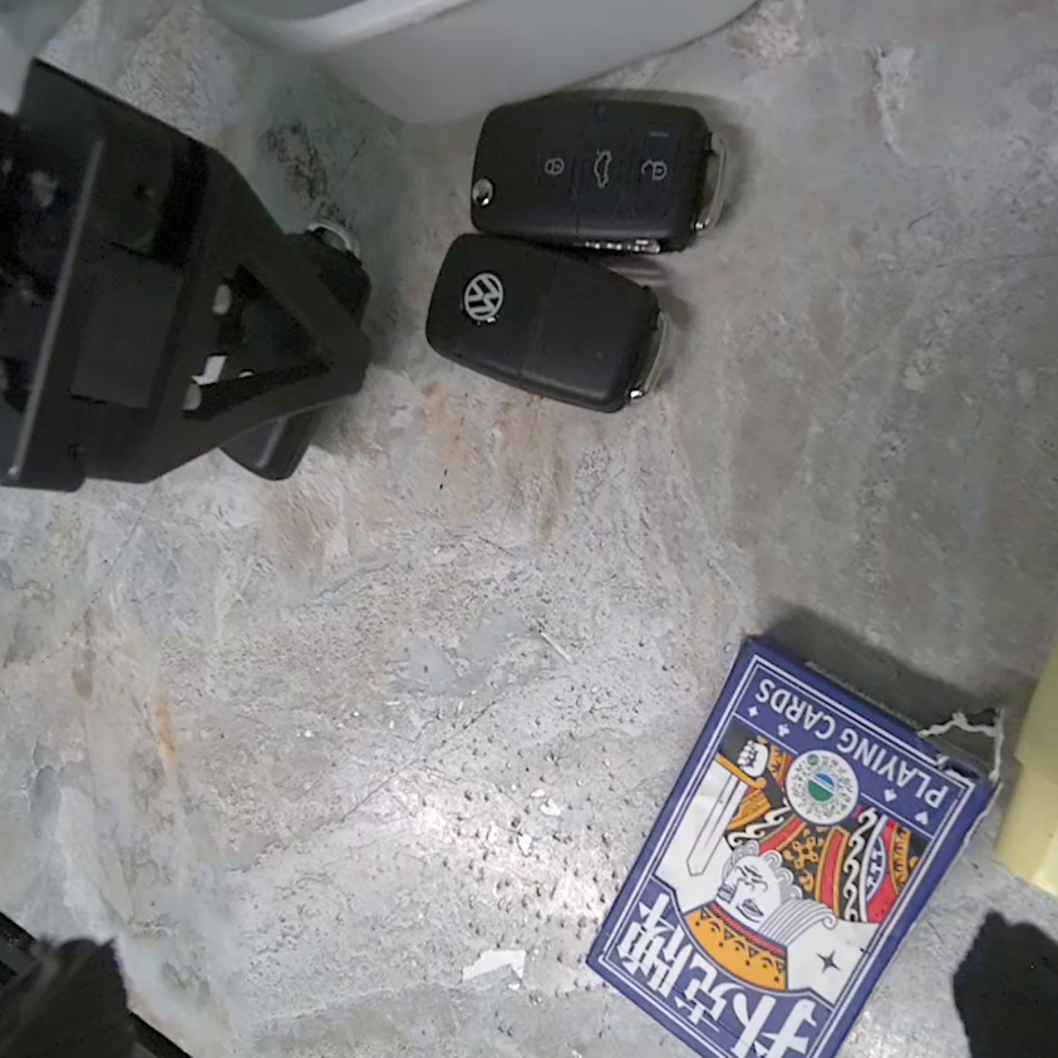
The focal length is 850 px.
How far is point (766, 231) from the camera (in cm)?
22.3
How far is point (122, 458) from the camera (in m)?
0.18
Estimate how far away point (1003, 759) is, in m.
0.19
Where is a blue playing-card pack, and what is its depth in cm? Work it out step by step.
Location: (817, 821)
Edges: (678, 1035), (876, 708)
Span in pixels = sqrt((876 - 678)^2 + (1035 - 708)^2) = 382 px
Physical span ≈ 8.6 cm
Depth = focal length * physical span / span in pixels = 850 * 8.6 / 382 = 19.1 cm
